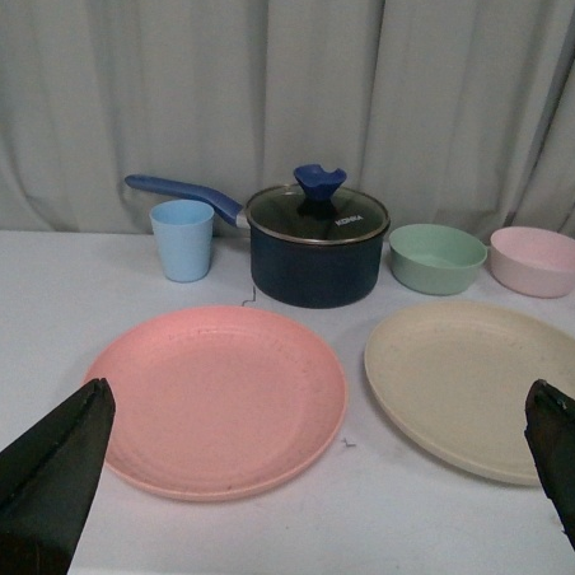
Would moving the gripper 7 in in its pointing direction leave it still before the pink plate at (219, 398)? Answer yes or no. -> yes
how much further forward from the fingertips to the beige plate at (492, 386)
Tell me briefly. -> Something like 11 in.
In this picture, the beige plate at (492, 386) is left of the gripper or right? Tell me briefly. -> Right.
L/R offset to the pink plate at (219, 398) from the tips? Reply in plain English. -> 2 in left to line up with the pink plate at (219, 398).
